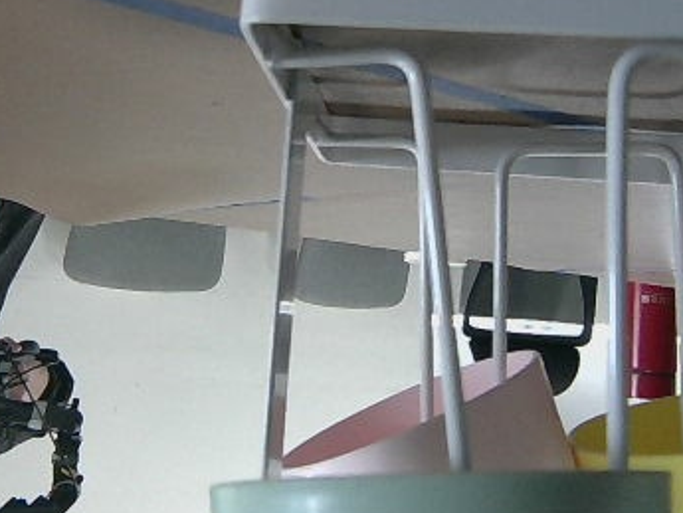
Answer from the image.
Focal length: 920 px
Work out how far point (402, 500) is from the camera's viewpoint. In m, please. approximately 0.113 m
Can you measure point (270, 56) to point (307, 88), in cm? approximately 5.3 cm
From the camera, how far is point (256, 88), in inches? approximately 9.3 in
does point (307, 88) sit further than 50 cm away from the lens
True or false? false
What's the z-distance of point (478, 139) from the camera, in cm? approximately 25.2 cm
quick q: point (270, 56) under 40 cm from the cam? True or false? true
